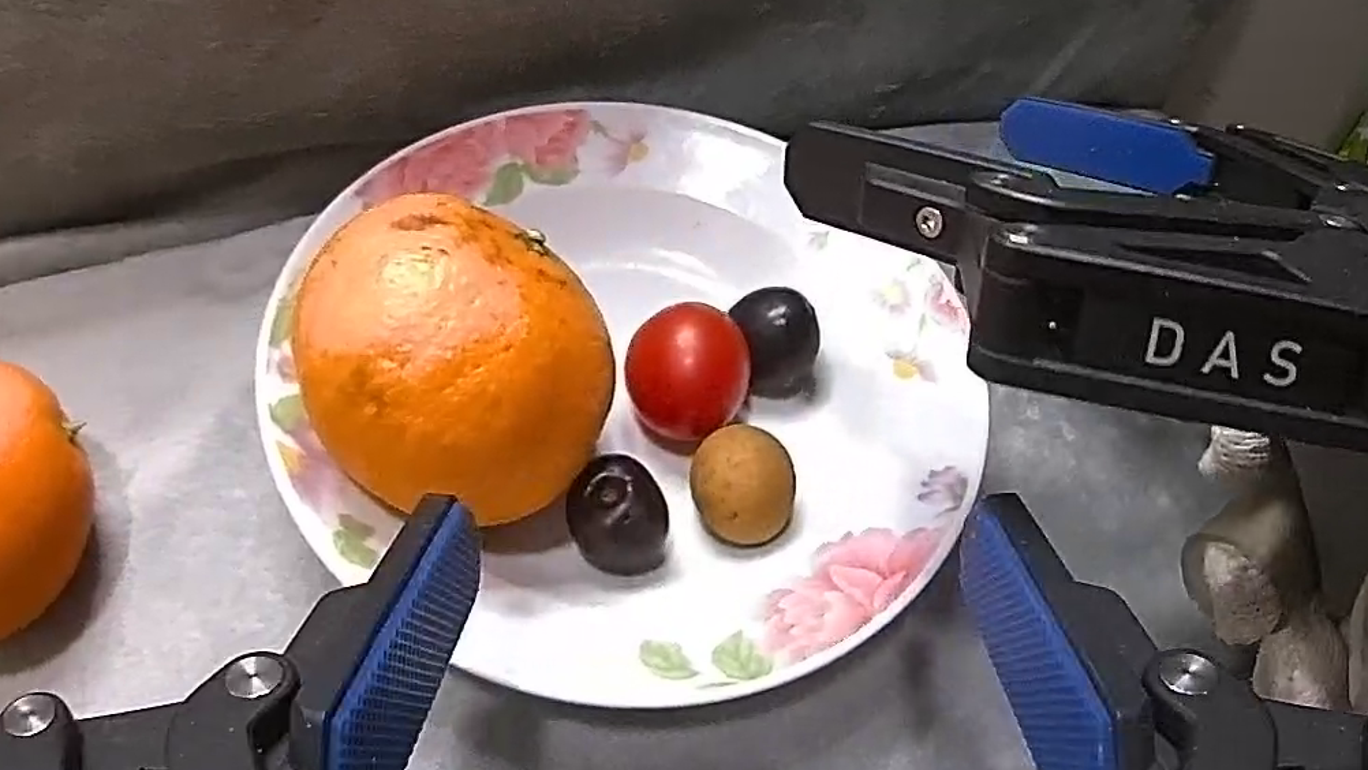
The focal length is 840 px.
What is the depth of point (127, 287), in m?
0.21
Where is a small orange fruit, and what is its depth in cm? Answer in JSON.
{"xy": [452, 348], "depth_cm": 14.3}
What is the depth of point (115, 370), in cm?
18.9
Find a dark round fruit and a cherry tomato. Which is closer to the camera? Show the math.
Dark round fruit: at (612, 509), depth ~ 17.4 cm
Cherry tomato: at (687, 367), depth ~ 19.5 cm
Comparison: 17.4 < 19.5
Closer: dark round fruit
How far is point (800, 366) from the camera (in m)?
0.22
